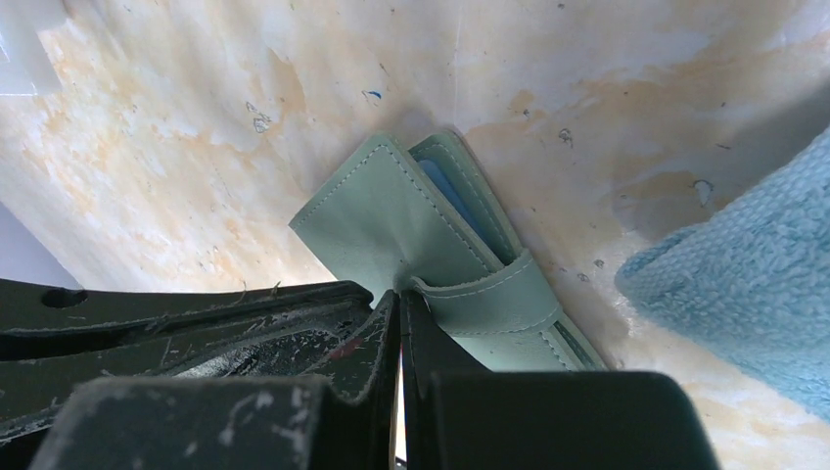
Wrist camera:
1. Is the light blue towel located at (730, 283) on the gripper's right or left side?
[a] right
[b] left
[a]
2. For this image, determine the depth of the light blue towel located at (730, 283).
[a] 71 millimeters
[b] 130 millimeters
[a]
